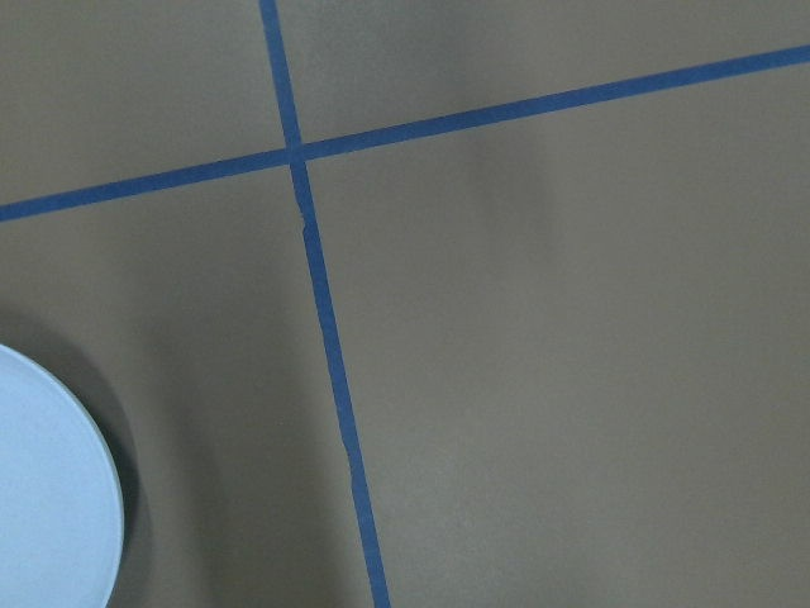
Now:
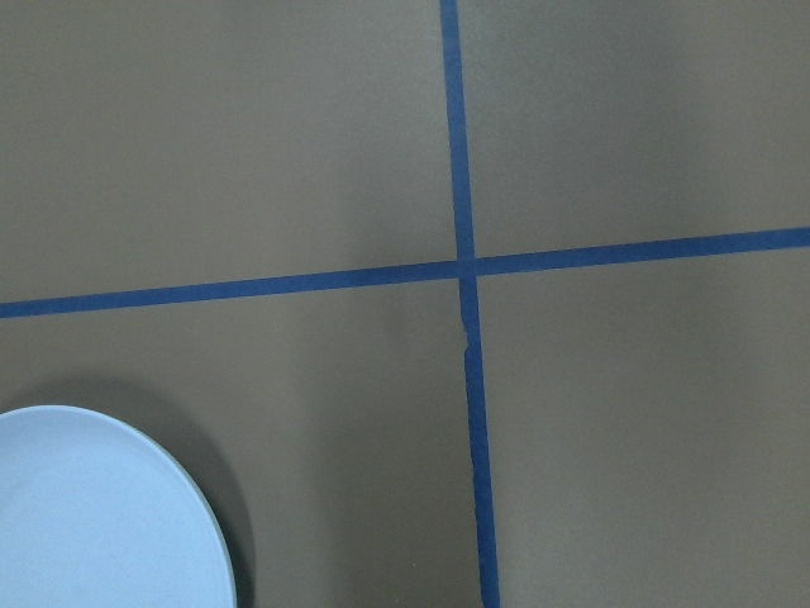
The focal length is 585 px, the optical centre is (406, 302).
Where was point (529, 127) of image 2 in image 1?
[337, 17]
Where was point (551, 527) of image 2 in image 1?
[394, 371]
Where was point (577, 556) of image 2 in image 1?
[418, 391]
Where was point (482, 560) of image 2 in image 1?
[339, 409]
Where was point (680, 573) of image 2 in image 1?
[500, 390]
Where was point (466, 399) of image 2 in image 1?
[309, 273]
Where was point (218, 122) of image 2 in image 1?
[31, 31]
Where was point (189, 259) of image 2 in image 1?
[22, 173]
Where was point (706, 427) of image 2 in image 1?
[511, 269]
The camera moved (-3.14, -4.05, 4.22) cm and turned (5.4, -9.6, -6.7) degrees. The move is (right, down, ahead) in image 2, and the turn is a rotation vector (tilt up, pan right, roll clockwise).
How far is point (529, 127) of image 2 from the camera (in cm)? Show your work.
Same point in image 1: (337, 17)
Lens distortion: small
Without the rotation = (337, 17) rotated by (-5.4, 9.6, 6.7) degrees = (465, 82)
Parallax in x = 465 − 529 = -64 px
Pixels from centre = 465 − 406 = 59 px
Depth = (focal length × move right − pixels from centre × move ahead) ÷ parallax = (585 × (-3.14) − 59 × 4.22) ÷ (-64) = (-1836.9 − 248.98) ÷ (-64) = -2085.88 ÷ (-64) = 32.6 cm
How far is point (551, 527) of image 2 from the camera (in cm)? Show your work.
Same point in image 1: (394, 371)
Lens distortion: small
Without the rotation = (394, 371) rotated by (-5.4, 9.6, 6.7) degrees = (482, 433)
Parallax in y = 433 − 527 = -94 px
Pixels from centre = 433 − 302 = 131 px
Depth = (focal length × move down − pixels from centre × move ahead) ÷ parallax = (585 × (-4.05) − 131 × 4.22) ÷ (-94) = (-2369.25 − 552.82) ÷ (-94) = -2922.07 ÷ (-94) = 31.1 cm
